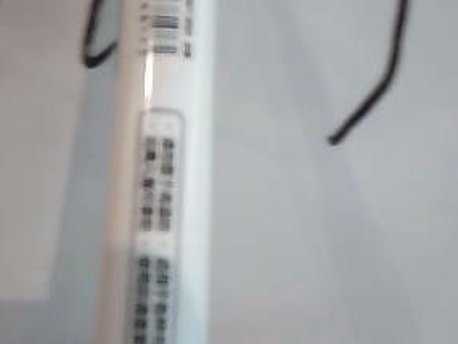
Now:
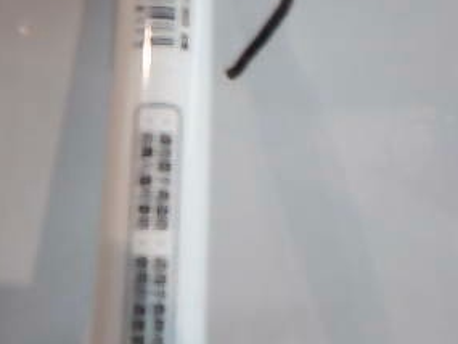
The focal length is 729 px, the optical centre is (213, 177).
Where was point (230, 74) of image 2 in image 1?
[332, 141]
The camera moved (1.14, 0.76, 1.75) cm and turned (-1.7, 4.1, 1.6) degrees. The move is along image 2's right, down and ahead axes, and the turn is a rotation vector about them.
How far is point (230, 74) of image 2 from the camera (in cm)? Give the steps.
Same point in image 1: (332, 141)
Lens distortion: small
With the camera's turn undone = (332, 141) rotated by (1.7, -4.1, -1.6) degrees = (278, 117)
Disparity in x = 278 - 230 = 48 px
Pixels from centre = 278 - 213 = 65 px
Depth = (focal length * move right - pixels from centre * move ahead) / disparity = (729 * 1.14 - 65 * 1.75) / 48 = (831.06 - 113.75) / 48 = 717.31 / 48 = 14.9 cm
